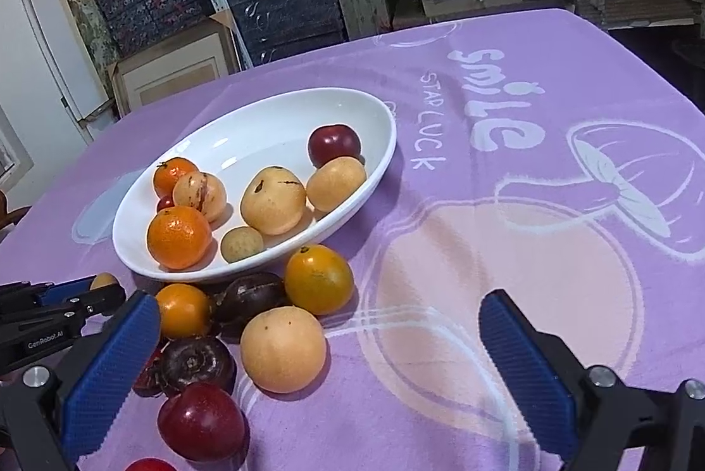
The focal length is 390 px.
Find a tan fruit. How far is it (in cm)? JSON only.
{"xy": [273, 201], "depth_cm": 25.0}
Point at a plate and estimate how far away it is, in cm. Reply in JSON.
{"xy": [266, 133], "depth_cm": 41.2}
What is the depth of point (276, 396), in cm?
17.9
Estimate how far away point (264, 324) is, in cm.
18.2
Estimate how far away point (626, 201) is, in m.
0.20
